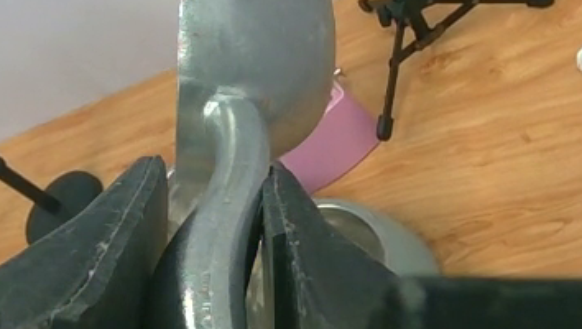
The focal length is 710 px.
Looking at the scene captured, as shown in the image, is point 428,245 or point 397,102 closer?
point 428,245

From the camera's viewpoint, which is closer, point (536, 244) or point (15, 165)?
point (536, 244)

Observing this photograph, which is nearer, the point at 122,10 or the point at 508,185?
the point at 508,185

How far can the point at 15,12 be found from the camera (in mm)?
800

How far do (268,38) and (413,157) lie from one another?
0.47 meters

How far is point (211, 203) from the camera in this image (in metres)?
0.13

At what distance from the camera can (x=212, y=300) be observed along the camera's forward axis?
0.353ft

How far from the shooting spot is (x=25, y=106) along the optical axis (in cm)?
93.6

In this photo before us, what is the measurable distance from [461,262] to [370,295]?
484 mm

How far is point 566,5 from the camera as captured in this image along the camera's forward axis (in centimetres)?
62.1

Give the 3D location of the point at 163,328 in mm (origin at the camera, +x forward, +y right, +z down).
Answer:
(106, -19, 24)

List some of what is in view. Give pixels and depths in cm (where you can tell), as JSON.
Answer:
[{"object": "steel bowl", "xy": [370, 231]}, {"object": "scoop", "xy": [252, 15], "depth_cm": 15.9}]

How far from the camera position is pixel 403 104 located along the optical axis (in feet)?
2.15

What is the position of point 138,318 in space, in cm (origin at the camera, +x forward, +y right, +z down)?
(11.2, -2.4, 2.4)

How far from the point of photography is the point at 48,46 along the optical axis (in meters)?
0.84

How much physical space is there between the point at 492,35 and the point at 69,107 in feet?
1.85

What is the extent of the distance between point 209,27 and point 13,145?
2.938ft

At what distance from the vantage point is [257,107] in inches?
6.25
